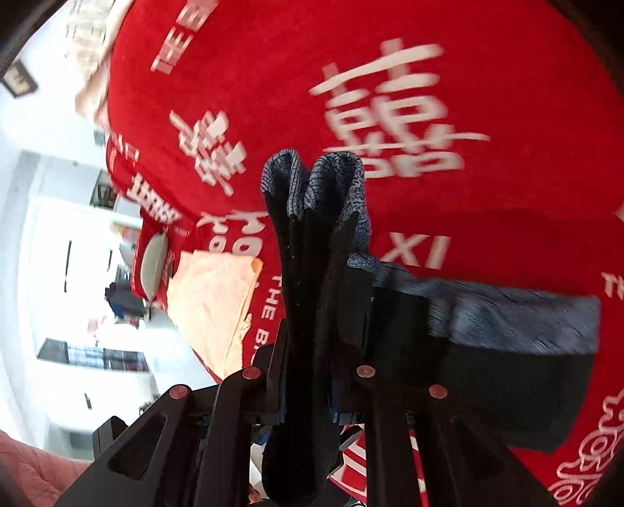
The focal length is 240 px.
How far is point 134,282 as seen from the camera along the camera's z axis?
131.5 centimetres

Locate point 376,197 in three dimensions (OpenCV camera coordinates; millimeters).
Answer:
(96, -94, 309)

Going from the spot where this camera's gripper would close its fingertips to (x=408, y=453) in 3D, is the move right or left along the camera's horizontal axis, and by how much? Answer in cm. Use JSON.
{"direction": "right", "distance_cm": 2.4}

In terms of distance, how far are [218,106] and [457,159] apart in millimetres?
332

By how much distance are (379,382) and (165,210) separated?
122.5cm

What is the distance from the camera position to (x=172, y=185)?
609mm

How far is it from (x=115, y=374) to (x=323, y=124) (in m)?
3.848

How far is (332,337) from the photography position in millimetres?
98

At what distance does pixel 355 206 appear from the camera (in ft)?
0.316

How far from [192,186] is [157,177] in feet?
0.639

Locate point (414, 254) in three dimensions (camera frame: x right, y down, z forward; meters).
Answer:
(0.157, -0.017, 0.324)

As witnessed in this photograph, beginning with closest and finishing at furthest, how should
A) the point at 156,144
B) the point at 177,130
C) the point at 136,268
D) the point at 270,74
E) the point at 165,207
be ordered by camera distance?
1. the point at 270,74
2. the point at 177,130
3. the point at 156,144
4. the point at 165,207
5. the point at 136,268

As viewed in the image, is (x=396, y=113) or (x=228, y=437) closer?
(x=228, y=437)

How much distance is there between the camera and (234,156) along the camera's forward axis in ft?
1.220

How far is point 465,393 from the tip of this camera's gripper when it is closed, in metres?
0.186

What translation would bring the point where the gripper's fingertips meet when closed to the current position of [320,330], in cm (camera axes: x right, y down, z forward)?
(0.5, -1.0, -3.1)

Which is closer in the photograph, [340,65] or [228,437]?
[228,437]

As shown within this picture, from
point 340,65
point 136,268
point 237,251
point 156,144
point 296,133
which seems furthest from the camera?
point 136,268

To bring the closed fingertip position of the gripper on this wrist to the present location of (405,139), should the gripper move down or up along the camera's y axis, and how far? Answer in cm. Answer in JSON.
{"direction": "up", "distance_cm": 15.9}

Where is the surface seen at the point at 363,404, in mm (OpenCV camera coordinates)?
(19, 45, 68)

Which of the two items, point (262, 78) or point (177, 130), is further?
point (177, 130)

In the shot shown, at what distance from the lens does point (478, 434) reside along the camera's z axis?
0.042 m

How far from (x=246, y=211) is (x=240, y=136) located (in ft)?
0.849

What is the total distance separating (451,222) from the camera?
288mm

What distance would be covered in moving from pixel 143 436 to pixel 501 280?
0.341 metres

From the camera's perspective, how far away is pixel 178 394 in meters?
0.063

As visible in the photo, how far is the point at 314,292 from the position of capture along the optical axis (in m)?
0.103
